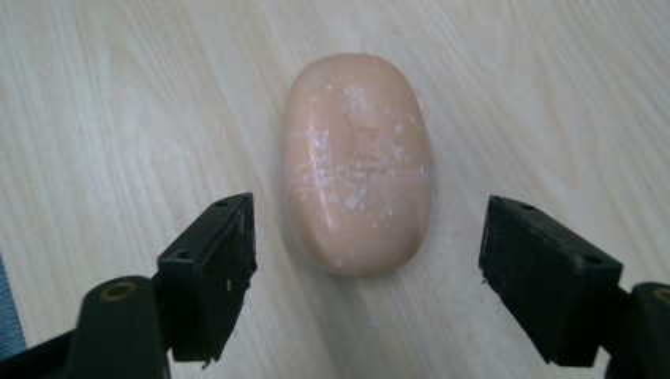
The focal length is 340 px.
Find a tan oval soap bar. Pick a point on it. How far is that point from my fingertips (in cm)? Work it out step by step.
Where the fingertips would meet: pixel (361, 209), depth: about 11.2 cm
Tan oval soap bar: pixel (356, 155), depth: about 12.6 cm
Forward = object depth - fingertip depth = 12.6 - 11.2 = 1.4 cm
Right of the fingertips: about -0.1 cm
Down from the fingertips: about -1.9 cm
Straight-line distance = sqrt(forward^2 + right^2 + down^2) = sqrt(1.4^2 + (-0.1)^2 + (-1.9)^2) = 2.4 cm
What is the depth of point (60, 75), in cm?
15.4
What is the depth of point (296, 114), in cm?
13.3
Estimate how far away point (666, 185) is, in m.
0.164
